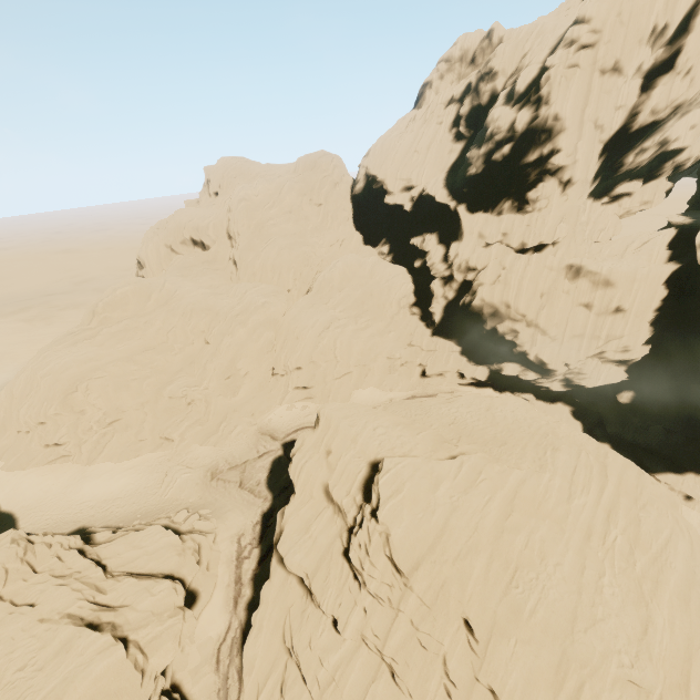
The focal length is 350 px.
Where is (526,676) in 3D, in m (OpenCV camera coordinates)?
(7.75, 14.33, 15.53)

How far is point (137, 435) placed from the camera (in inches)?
1533

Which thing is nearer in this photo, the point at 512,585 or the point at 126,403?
the point at 512,585

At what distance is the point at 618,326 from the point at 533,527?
26993 millimetres

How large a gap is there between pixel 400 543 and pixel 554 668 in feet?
26.8

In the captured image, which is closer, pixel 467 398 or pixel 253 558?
pixel 253 558

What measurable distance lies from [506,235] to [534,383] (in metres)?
17.7

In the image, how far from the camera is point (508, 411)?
30.9m

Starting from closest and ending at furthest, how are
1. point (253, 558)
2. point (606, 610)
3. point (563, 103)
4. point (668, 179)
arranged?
1. point (606, 610)
2. point (253, 558)
3. point (563, 103)
4. point (668, 179)

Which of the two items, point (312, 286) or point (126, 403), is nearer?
point (126, 403)

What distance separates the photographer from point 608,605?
17548 mm

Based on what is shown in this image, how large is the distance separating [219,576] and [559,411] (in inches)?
1598

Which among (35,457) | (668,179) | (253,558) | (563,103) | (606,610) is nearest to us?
(606,610)

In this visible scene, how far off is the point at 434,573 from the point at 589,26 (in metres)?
44.0

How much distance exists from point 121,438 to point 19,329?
43265 millimetres

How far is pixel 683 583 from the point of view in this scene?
1972 centimetres

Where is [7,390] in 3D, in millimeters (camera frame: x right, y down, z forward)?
(-36170, 4257, 37342)

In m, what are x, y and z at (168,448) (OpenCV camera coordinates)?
(-20.52, 11.09, 40.08)

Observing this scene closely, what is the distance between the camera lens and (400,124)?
55985 millimetres

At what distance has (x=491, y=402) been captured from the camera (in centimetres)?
3343

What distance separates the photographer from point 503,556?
18.3 meters

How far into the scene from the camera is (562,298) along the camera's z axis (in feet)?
123

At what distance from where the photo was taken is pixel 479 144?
130ft
